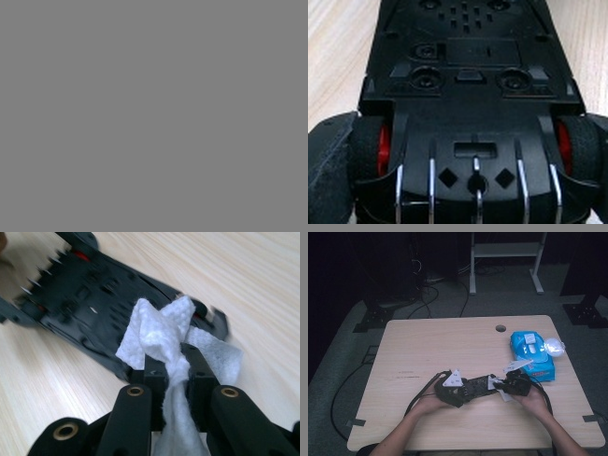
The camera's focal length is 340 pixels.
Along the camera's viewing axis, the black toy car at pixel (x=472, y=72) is 9.7 cm out.
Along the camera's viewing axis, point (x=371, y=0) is 19.0 cm out.
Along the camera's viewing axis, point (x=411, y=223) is 7.4 cm out.
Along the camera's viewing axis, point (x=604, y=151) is 8.4 cm out.
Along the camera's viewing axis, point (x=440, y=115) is 8.6 cm out.
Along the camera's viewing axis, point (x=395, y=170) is 7.6 cm out.
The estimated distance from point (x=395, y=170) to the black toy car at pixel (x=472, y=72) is 3.7 cm.
